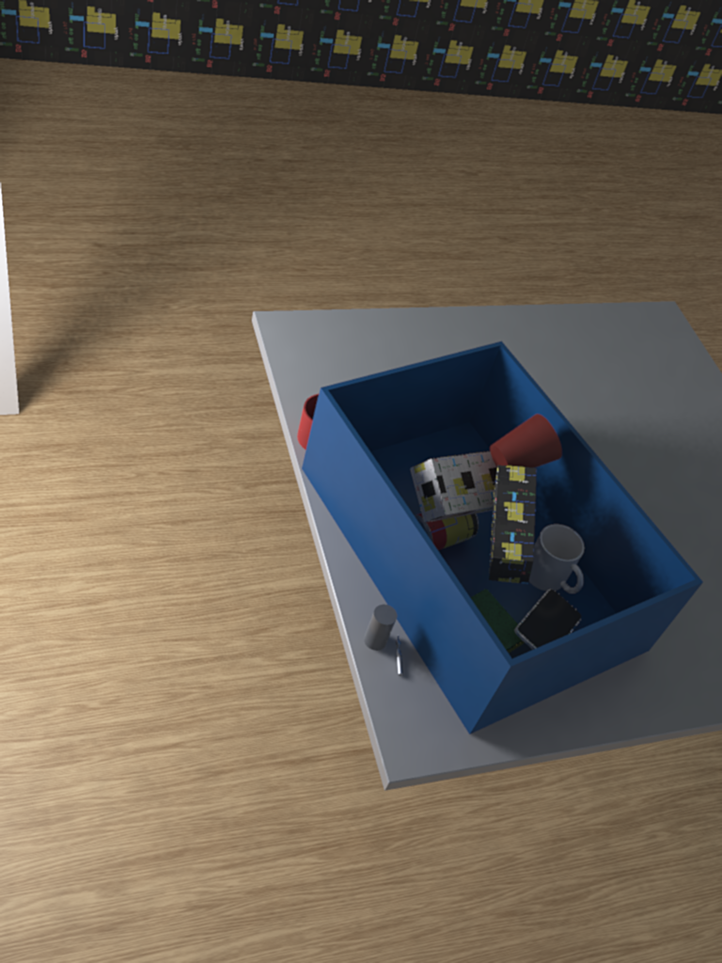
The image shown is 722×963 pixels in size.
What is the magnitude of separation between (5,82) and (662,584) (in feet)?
11.27

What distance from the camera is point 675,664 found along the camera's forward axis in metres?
1.83

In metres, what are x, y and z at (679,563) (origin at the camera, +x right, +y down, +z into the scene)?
(0.528, 0.136, 1.697)

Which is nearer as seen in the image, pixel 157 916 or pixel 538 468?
pixel 538 468

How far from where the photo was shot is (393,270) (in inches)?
146.66

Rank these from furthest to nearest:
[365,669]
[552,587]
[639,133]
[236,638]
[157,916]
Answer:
[639,133]
[236,638]
[157,916]
[552,587]
[365,669]

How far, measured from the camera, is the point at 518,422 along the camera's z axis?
197.7cm

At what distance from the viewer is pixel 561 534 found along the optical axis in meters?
1.87

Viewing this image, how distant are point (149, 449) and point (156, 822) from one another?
1.10 metres

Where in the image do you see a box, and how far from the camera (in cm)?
[455,485], 177.5 cm

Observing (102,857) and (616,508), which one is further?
(102,857)

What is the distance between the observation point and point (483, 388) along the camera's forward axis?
2.05 metres

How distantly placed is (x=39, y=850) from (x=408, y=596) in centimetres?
108.2

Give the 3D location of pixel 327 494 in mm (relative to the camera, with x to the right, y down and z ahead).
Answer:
(-61, 23, 1883)

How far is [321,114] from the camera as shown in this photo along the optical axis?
431.6 centimetres

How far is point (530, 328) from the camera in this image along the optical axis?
7.761 ft

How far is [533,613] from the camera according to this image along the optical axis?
5.841 ft

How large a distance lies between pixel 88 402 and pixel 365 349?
115.8cm
